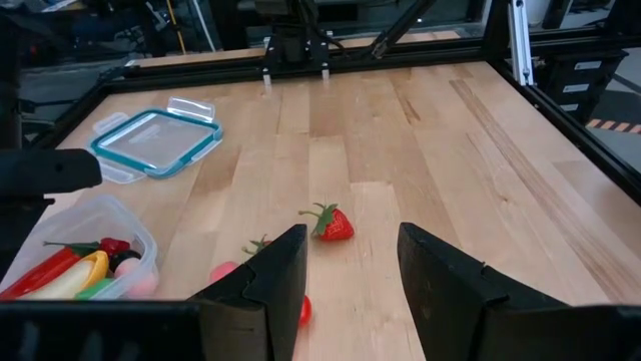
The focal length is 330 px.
In this image, the depth of pixel (196, 197) is roughly 374 mm.
Comparing how far pixel (519, 175) and pixel (348, 56) are from the camera, the farther is pixel (348, 56).
Measured point to point, pixel (216, 343) and pixel (348, 56) are 618 mm apart.
